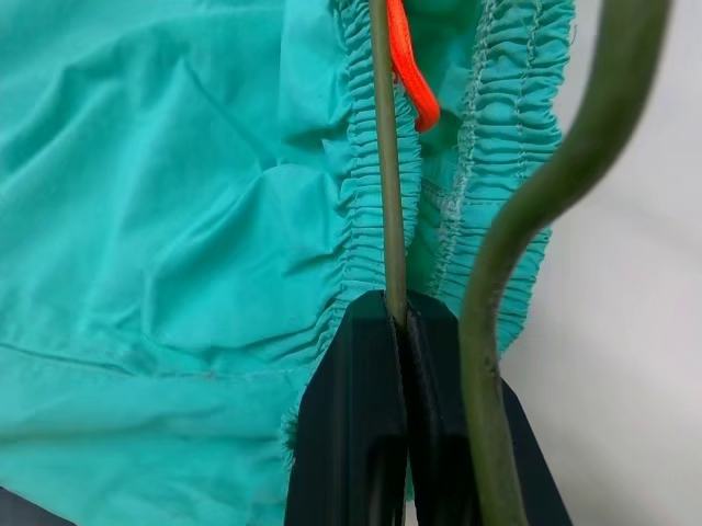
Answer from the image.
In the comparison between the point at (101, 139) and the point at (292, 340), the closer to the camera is the point at (292, 340).
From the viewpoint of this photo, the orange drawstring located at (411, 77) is 8.5 cm away.
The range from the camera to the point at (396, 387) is 6.3 cm.
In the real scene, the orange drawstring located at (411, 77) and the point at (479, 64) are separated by 1.9 cm, point to point.
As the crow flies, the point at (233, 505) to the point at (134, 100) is 12.8 cm.
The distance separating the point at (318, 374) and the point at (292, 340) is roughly 3.6 cm.
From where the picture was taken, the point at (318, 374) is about 7.0 cm away.
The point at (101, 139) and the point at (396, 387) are 13.3 cm apart.
